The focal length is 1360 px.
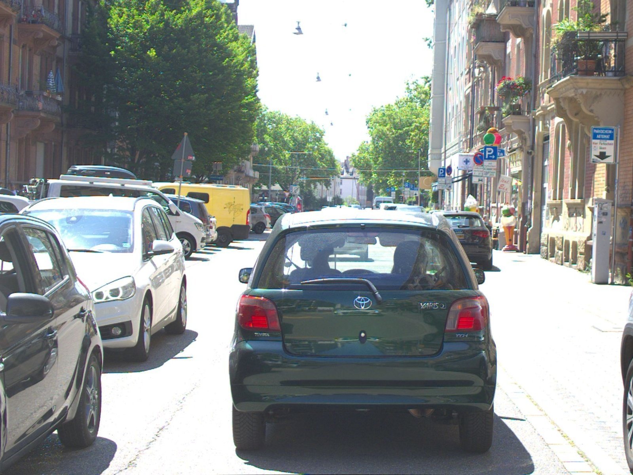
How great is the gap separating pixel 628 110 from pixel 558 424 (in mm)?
19619

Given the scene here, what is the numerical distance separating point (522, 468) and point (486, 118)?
60.1m

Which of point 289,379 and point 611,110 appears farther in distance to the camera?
point 611,110

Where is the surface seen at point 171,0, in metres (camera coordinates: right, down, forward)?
(-6.62, -10.75, 61.87)

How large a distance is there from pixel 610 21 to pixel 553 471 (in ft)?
72.3

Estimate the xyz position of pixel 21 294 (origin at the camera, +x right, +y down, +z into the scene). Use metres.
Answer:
(-1.63, 0.31, 7.51)

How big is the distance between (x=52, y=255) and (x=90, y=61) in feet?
198

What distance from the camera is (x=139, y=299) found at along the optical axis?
12993mm

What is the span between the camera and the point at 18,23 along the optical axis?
2076 inches

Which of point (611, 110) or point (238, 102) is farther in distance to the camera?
point (238, 102)

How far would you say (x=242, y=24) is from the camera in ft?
247

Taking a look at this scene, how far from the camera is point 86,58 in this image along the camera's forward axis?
66.6 meters

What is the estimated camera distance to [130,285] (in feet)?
42.6

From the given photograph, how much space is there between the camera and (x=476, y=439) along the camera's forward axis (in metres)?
8.19

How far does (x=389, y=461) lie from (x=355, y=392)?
60cm

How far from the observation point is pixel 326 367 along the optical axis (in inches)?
310

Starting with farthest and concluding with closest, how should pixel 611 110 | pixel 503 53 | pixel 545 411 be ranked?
pixel 503 53
pixel 611 110
pixel 545 411

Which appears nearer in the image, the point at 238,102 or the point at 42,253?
the point at 42,253

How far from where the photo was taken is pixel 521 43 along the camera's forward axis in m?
52.4

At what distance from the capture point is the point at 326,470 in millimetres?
7866

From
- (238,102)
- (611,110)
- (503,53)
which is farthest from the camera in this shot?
(238,102)

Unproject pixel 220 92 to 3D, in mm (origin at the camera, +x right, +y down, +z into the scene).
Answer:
(-4353, -6526, 61562)

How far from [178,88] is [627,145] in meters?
39.8
